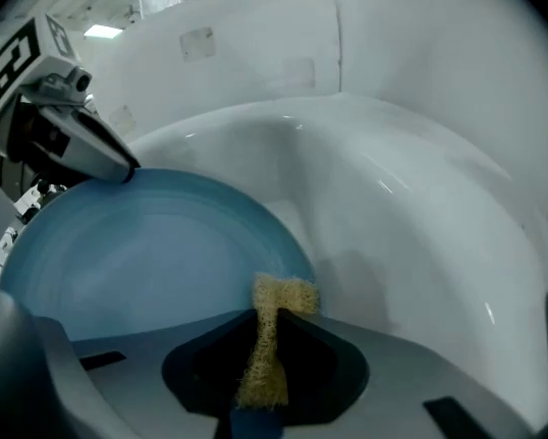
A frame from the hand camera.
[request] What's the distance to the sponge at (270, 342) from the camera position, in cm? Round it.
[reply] 9 centimetres.
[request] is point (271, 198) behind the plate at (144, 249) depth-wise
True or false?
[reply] True.
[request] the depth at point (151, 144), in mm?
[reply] 173 millimetres.
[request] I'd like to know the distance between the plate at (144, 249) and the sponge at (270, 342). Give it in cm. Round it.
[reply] 15 centimetres.
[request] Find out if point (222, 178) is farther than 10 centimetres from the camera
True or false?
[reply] True.
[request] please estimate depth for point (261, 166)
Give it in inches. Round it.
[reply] 7 inches.
